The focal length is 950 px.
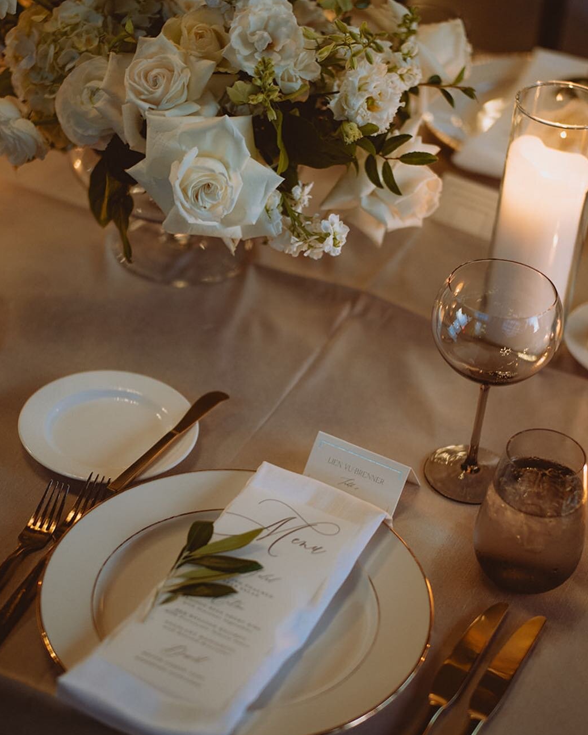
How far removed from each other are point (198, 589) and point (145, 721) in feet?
0.41

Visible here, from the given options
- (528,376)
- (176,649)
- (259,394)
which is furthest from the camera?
(259,394)

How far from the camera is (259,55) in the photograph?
932mm

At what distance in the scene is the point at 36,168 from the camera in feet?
4.82

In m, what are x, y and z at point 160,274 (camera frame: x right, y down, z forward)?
(-0.18, -0.13, 1.28)

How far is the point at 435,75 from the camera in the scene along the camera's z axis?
45.4 inches

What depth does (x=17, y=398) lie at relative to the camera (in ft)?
3.52

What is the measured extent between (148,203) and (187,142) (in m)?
0.33

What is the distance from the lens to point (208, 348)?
1.18m

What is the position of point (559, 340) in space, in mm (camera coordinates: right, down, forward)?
(261, -26, 941)

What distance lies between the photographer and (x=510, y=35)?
2.41 metres

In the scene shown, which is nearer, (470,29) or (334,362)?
(334,362)

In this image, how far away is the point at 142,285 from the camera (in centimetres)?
127

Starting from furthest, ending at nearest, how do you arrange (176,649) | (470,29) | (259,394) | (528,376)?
(470,29)
(259,394)
(528,376)
(176,649)

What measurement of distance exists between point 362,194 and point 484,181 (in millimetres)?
474

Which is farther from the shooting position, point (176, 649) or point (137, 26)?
point (137, 26)

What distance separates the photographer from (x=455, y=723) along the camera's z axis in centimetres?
76

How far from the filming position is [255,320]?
123 cm

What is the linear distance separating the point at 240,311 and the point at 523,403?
375 millimetres

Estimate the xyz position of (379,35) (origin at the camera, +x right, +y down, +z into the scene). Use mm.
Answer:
(100, -387, 1108)

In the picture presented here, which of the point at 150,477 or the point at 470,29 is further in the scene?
the point at 470,29

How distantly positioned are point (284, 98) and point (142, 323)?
371mm

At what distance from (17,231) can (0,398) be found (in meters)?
0.37
